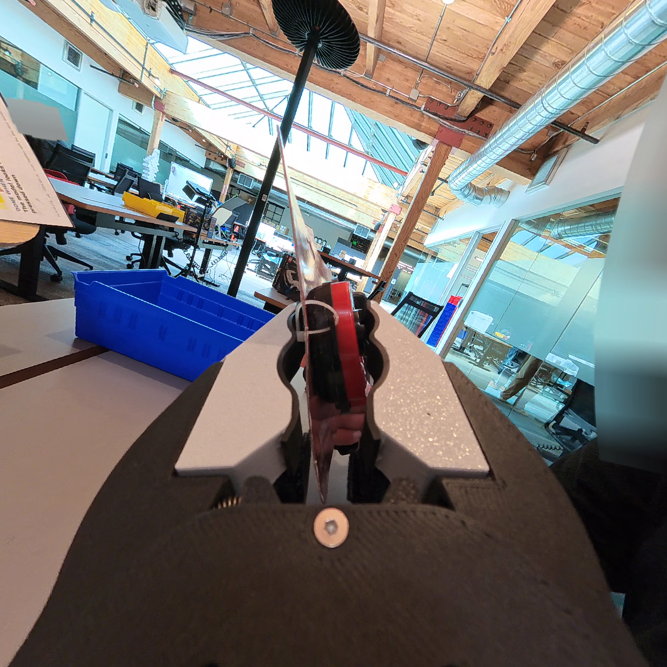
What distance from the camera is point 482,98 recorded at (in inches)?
128.78

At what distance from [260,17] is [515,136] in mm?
3267

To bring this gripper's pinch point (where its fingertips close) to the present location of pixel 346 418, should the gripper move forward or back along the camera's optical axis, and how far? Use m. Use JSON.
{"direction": "forward", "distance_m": 0.082}

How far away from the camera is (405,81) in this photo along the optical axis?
341.0cm

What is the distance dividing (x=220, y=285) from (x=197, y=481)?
4.326 meters

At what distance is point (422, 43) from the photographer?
2988 mm

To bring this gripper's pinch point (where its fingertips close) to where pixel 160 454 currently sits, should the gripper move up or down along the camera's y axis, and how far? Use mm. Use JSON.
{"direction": "down", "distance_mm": 44}

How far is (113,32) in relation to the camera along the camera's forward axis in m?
4.500

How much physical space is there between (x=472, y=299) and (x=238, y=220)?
3629mm

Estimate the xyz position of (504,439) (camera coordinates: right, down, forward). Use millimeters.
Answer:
(42, 26, 69)

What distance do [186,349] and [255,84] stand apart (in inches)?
242.14

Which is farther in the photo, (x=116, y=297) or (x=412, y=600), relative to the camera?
(x=116, y=297)

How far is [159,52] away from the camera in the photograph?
4768 mm

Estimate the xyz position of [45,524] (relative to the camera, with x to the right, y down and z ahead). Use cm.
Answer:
(-21.8, 14.4, 21.2)

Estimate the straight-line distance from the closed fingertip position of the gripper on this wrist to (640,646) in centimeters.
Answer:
38.4

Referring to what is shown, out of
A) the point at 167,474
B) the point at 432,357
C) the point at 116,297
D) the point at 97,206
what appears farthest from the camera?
the point at 97,206

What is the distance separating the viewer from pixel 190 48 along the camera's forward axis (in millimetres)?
4233

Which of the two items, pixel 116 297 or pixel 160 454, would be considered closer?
pixel 160 454

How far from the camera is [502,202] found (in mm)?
4188

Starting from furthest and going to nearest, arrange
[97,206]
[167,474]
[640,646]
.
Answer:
[97,206] → [640,646] → [167,474]

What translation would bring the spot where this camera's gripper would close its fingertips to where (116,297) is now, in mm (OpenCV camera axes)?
(-313, -36, 251)

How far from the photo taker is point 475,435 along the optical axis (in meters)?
0.069

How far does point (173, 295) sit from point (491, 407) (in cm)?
66.4

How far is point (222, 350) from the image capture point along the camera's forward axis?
0.417 meters

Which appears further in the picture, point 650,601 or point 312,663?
point 650,601

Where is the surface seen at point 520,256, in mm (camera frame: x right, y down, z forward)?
(2470, -1009, 3687)

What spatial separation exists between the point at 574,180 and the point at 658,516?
12.463 feet
